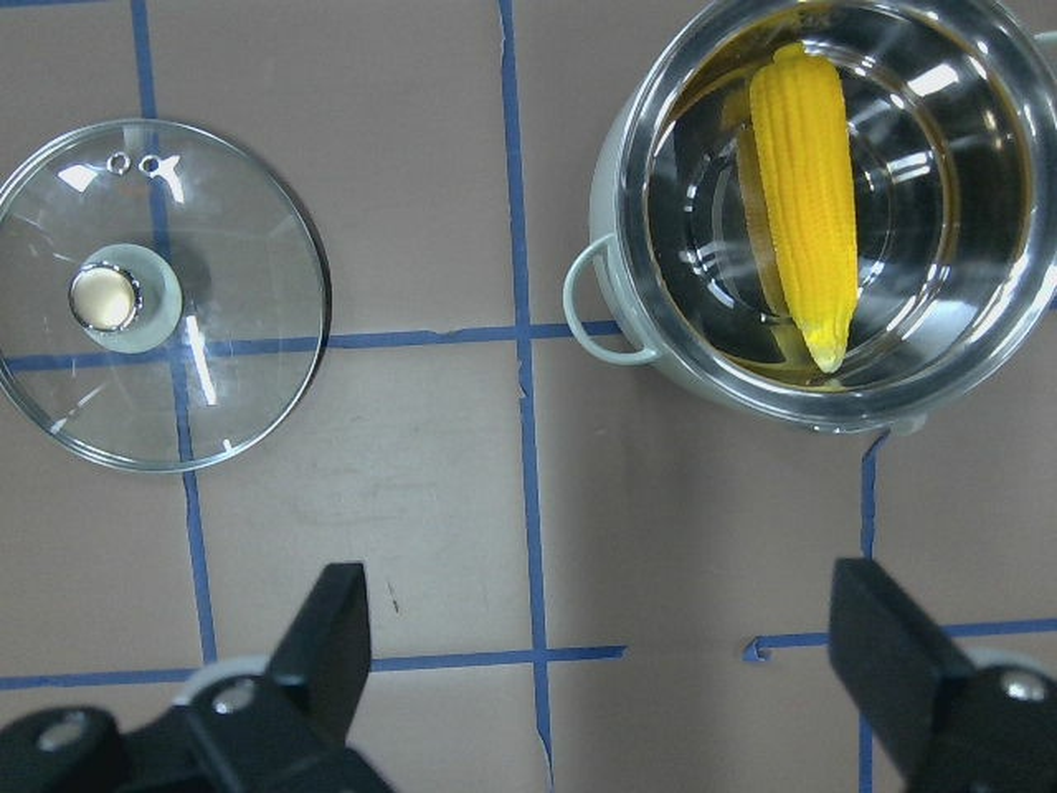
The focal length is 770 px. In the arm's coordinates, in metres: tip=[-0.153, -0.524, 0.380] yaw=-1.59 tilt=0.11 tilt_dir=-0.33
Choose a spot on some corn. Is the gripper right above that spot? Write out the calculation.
Corn: at (805, 197)
Where the gripper would land: (553, 395)
Error right in the picture ~ 0.140 m
Error up in the picture ~ 0.119 m
Picture right, in the arm's axes = (cos(yaw), sin(yaw)) = (cos(-1.59), sin(-1.59)) = (-0.019, -1.000)
Picture up, in the arm's axes = (-sin(yaw), cos(yaw)) = (1.000, -0.019)
Move = error right * picture right + error up * picture up = 0.140 * (-0.019, -1.000) + 0.119 * (1.000, -0.019) = (0.116, -0.142) m
Goal = tip + move = (-0.153, -0.524) + (0.116, -0.142) = (-0.037, -0.666) m
Length of the move = sqrt(0.116**2 + (-0.142)**2) = 0.183 m
Lined up (within 0.02 m)? 0.183 >= 0.02, so no
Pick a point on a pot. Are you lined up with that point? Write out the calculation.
Pot: at (636, 298)
Where the gripper would land: (553, 395)
Error right in the picture ~ 0.040 m
Error up in the picture ~ 0.064 m
Picture right, in the arm's axes = (cos(yaw), sin(yaw)) = (cos(-1.59), sin(-1.59)) = (-0.019, -1.000)
Picture up, in the arm's axes = (-sin(yaw), cos(yaw)) = (1.000, -0.019)
Move = error right * picture right + error up * picture up = 0.040 * (-0.019, -1.000) + 0.064 * (1.000, -0.019) = (0.063, -0.041) m
Goal = tip + move = (-0.153, -0.524) + (0.063, -0.041) = (-0.090, -0.565) m
Length of the move = sqrt(0.063**2 + (-0.041)**2) = 0.075 m
Lined up (within 0.02 m)? 0.075 >= 0.02, so no
